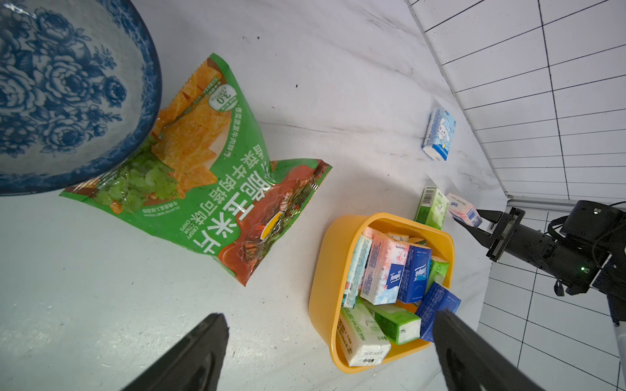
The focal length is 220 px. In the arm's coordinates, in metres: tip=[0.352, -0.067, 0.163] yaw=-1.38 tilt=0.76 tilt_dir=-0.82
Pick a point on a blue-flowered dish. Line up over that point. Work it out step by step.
Blue-flowered dish: at (67, 94)
Where the gripper would land: (242, 254)
Error right in the picture ≈ -0.091 m
Error up in the picture ≈ 0.107 m
Picture right, in the arm's axes = (cos(yaw), sin(yaw)) = (cos(-1.38), sin(-1.38)) = (0.190, -0.982)
Picture up, in the arm's axes = (-sin(yaw), cos(yaw)) = (0.982, 0.190)
Move = error right · picture right + error up · picture up = -0.091 · (0.190, -0.982) + 0.107 · (0.982, 0.190) = (0.088, 0.110) m
New position = tip + move = (0.352, -0.067) + (0.088, 0.110) = (0.440, 0.043) m
Distance to move = √(0.088² + 0.110²) = 0.141 m
Lined up to begin with (within 0.02 m)? 0.141 ≥ 0.02, so no
